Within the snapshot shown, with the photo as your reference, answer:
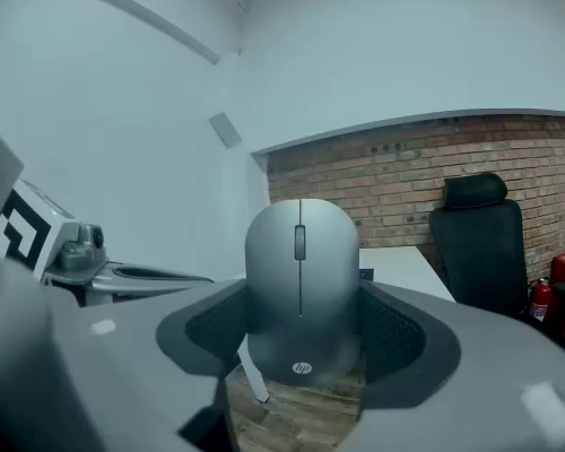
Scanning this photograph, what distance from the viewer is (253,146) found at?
102.8 cm

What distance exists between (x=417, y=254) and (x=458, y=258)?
18.5 centimetres

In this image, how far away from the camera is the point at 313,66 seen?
740mm

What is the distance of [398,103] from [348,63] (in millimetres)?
374

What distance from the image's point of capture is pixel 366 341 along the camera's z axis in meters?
0.077

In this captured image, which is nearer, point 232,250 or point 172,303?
point 172,303

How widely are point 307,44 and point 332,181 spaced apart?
3.059 feet

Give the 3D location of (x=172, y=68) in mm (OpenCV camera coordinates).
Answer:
(-687, -878, 671)

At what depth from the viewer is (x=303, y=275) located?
0.083m

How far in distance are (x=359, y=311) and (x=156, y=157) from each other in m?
0.983

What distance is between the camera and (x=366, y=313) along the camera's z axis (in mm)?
78

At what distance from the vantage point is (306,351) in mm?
80

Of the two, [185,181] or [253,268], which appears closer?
[253,268]

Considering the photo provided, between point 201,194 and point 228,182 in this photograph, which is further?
point 228,182

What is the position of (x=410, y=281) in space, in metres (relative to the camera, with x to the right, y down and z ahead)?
(0.417, 0.201, 0.471)

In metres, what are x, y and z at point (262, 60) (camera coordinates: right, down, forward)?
(-0.184, -1.173, 0.899)

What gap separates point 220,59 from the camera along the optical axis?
90.8 centimetres

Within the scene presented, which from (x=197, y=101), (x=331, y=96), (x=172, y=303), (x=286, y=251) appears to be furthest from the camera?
(x=197, y=101)

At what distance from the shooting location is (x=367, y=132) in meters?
0.801

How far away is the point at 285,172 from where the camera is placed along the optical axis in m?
1.111

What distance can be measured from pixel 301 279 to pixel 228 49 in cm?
173.5

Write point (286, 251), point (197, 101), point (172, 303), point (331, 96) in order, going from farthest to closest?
point (197, 101)
point (331, 96)
point (286, 251)
point (172, 303)

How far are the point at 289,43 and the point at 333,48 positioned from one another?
34.8 centimetres
